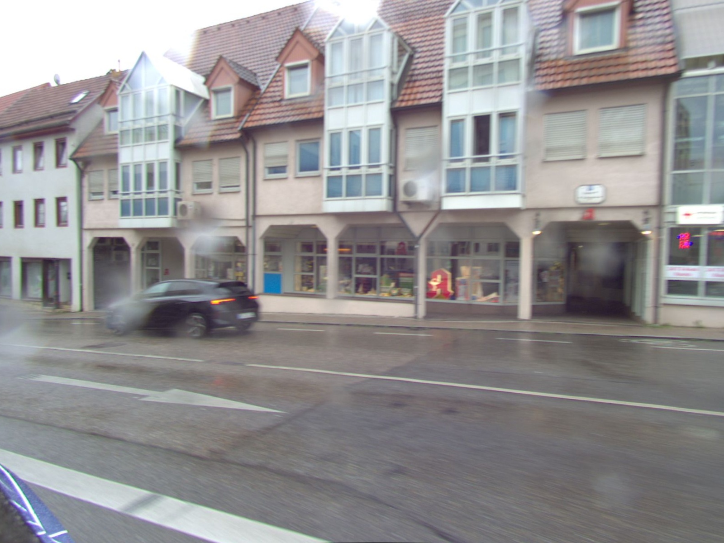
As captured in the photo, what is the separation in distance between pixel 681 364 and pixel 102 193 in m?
22.9

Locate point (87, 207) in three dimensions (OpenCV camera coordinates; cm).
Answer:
(-1265, -289, 2133)

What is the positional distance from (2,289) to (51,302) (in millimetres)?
4187

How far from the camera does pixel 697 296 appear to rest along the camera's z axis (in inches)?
437

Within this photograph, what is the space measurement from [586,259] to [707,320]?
1533cm

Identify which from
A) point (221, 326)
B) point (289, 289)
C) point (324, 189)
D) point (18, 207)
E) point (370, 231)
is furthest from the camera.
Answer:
point (18, 207)

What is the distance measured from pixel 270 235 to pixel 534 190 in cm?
970

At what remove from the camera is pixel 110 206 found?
20.6 metres

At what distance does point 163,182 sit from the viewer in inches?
720

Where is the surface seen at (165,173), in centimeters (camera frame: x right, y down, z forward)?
(-779, -378, 1826)

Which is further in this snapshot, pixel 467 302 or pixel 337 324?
pixel 467 302

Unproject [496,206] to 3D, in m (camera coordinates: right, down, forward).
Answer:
(3.75, -1.76, 12.47)

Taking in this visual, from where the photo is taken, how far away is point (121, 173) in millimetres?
19334

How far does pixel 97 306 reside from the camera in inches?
893

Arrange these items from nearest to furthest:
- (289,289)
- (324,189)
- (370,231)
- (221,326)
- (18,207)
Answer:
(221,326), (324,189), (370,231), (289,289), (18,207)

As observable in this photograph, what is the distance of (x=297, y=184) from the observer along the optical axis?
16.1 m

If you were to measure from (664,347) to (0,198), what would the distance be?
3062 cm

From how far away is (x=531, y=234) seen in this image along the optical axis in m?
12.7

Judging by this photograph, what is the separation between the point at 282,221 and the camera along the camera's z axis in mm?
16540

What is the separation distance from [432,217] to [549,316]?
16.9ft

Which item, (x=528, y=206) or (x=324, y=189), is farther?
(x=324, y=189)

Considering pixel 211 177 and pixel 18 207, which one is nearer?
pixel 211 177

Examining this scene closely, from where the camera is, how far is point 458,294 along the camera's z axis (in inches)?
628
